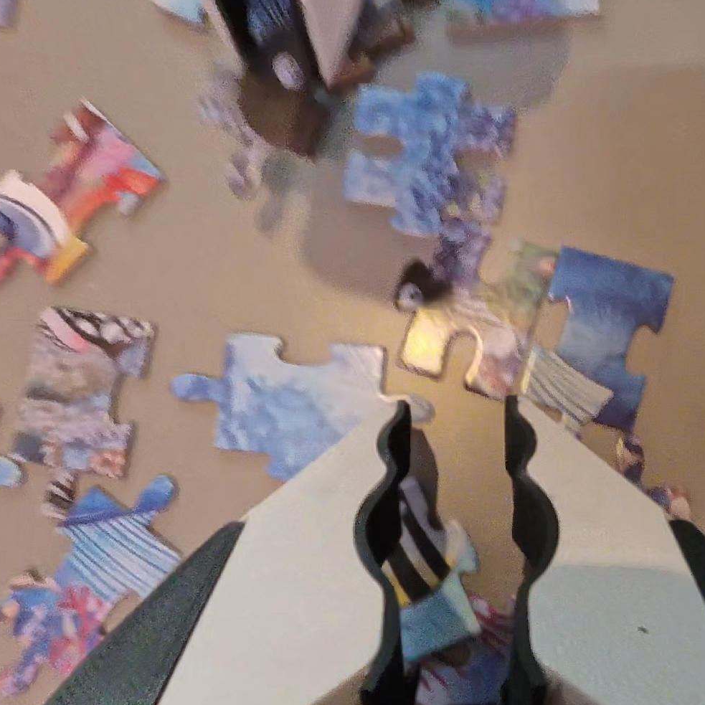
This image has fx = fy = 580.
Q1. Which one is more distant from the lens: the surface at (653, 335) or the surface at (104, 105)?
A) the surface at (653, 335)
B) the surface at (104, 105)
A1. B) the surface at (104, 105)

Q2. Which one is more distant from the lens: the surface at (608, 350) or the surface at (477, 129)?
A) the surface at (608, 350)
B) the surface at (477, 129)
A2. B) the surface at (477, 129)

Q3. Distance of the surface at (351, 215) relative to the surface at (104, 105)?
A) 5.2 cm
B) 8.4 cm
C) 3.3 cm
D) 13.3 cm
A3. B) 8.4 cm

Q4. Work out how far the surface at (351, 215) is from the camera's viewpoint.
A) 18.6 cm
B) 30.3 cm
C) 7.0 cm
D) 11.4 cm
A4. A) 18.6 cm

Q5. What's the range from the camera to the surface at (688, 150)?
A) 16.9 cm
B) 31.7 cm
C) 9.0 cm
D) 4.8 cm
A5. A) 16.9 cm

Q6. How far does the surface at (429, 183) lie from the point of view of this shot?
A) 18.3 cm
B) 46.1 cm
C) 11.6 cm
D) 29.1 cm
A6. A) 18.3 cm

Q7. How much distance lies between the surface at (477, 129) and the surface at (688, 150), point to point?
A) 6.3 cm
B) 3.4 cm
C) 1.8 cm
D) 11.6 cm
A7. A) 6.3 cm

